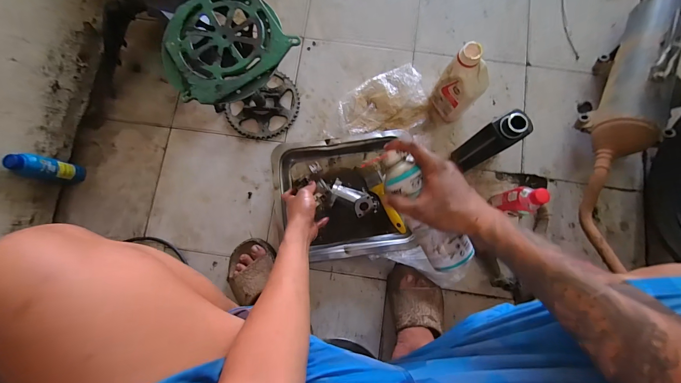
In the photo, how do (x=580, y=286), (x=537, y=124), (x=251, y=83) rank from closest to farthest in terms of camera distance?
(x=580, y=286), (x=251, y=83), (x=537, y=124)

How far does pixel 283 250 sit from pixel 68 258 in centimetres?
24.6

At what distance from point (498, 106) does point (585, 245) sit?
39.5 centimetres

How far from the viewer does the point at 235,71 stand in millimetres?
502

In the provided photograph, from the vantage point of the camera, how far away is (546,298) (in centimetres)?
29.6

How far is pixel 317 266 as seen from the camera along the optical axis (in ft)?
2.251

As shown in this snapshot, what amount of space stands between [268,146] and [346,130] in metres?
0.205

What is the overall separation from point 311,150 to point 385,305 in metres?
0.399

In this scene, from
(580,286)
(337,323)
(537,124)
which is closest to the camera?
(580,286)

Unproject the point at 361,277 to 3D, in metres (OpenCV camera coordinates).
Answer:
(0.050, 0.204, 0.688)

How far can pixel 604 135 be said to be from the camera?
0.644 m

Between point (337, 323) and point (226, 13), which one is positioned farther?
point (337, 323)

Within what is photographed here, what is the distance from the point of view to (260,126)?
2.465ft

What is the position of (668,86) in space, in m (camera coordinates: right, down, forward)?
(0.688, -0.219, 0.611)

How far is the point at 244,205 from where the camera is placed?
720 millimetres

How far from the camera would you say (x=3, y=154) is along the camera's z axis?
1.959 feet

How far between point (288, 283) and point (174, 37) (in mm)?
473

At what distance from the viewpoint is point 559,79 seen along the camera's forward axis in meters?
0.769

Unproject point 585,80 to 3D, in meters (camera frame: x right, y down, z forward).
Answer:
(0.650, -0.294, 0.774)

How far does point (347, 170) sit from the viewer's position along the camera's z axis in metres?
0.720

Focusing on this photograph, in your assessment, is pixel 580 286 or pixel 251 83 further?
pixel 251 83

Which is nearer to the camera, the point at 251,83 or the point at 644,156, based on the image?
the point at 251,83

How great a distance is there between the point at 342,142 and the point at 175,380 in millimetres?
522
